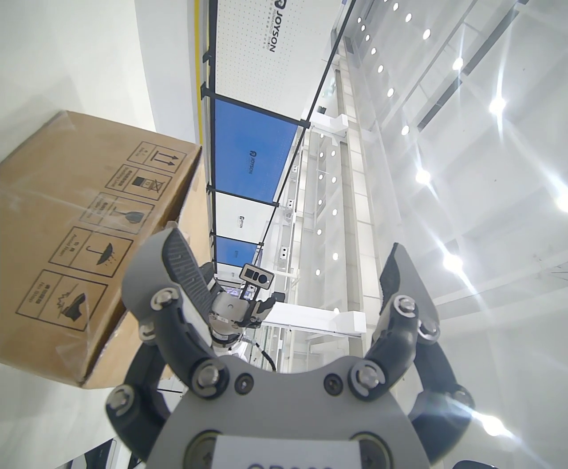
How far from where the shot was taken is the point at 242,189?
3.366 meters

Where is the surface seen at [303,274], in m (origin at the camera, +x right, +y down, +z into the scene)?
(0.526, 1.569, 8.437)

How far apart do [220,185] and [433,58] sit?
6523 millimetres

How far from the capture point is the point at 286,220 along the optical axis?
847.7cm

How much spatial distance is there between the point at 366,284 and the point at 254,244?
439.5 cm

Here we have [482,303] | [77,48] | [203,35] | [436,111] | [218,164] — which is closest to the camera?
[77,48]

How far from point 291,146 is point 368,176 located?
6.106m

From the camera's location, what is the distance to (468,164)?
15.879ft

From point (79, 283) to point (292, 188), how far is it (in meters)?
9.010

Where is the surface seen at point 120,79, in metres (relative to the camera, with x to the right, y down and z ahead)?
(-0.251, -0.228, 0.291)

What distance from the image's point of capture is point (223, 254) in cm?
535.0

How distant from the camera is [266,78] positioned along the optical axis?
201.9 centimetres

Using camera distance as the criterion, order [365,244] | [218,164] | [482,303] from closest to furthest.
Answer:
[218,164] < [482,303] < [365,244]

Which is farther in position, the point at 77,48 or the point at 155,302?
the point at 77,48

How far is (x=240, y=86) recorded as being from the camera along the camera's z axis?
210.0cm

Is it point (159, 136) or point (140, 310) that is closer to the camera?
point (140, 310)

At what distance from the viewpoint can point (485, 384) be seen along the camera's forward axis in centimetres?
411.0

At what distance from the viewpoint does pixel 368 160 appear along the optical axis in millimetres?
7913

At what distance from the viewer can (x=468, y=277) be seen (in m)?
4.870

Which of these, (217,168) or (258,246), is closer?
(217,168)

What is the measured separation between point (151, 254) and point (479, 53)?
7.094 meters

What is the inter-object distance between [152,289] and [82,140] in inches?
9.13

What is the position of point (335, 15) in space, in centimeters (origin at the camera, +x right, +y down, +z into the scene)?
(35.3, -173.6, 156.6)
